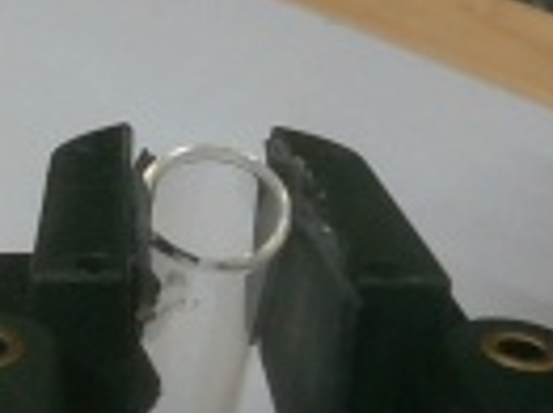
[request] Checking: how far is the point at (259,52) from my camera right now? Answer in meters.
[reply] About 0.40 m.
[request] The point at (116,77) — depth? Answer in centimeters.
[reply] About 38 cm from the camera.
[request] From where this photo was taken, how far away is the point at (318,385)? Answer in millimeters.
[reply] The depth is 84 mm.
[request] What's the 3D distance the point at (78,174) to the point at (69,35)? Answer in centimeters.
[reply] approx 32 cm
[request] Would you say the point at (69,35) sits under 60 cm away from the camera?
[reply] yes
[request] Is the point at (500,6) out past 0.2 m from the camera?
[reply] yes
